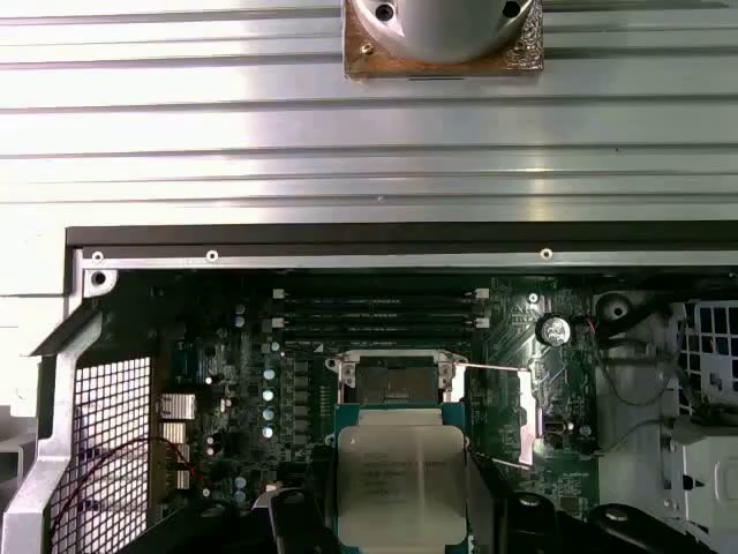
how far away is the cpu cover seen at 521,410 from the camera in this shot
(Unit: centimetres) Approximately 32.6 centimetres.
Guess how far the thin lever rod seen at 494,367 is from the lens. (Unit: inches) Roughly 12.9 inches.
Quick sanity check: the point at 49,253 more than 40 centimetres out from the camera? No.
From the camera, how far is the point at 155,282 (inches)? 9.9 inches from the camera.
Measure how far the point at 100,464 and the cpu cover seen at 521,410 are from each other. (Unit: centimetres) About 26.8 centimetres apart.
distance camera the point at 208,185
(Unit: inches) The camera is 14.5 inches from the point at 208,185.
